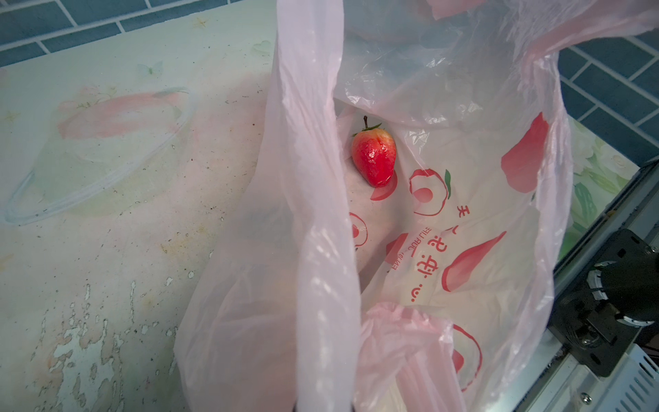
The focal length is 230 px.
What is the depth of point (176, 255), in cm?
27.4
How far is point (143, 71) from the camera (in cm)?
38.9
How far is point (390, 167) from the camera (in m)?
0.296
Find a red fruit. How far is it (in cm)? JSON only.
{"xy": [373, 157], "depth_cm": 28.8}
